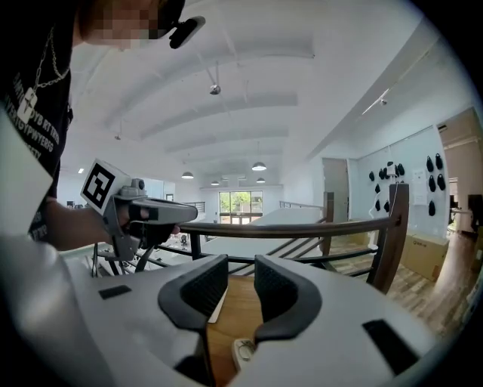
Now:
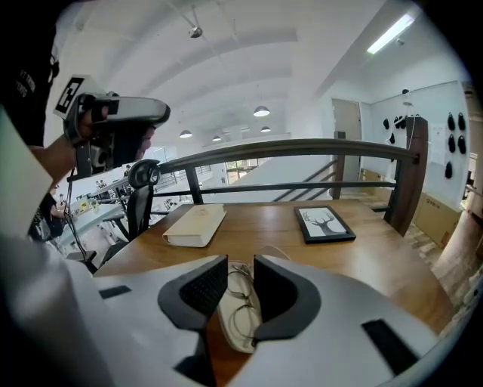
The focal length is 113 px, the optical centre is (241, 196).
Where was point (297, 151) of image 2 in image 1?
[291, 236]
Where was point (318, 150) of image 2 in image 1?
[308, 234]
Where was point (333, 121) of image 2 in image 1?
[323, 178]
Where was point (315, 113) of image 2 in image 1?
[306, 171]
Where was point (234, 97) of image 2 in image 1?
[236, 149]
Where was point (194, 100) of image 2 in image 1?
[201, 147]
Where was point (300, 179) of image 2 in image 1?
hidden
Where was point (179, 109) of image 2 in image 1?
[186, 151]
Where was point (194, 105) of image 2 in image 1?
[200, 150]
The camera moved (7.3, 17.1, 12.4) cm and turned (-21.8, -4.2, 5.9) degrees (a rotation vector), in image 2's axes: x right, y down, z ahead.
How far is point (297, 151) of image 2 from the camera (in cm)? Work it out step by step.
Same point in image 1: (291, 236)
Lens distortion: too large to triangulate
Depth by eye ≈ 47.8 cm
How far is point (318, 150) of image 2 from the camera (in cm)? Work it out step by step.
Same point in image 1: (308, 234)
Lens distortion: too large to triangulate
Depth by eye ≈ 44.9 cm
